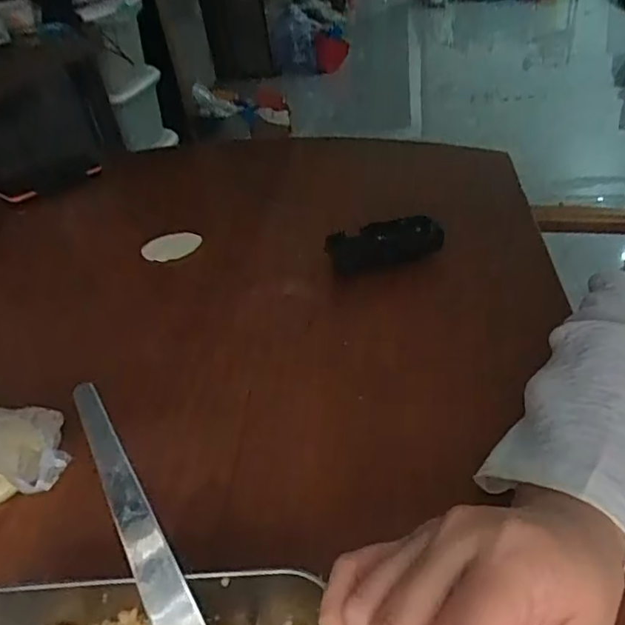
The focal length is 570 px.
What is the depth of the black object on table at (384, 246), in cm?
54.8
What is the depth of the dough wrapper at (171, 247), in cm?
60.4
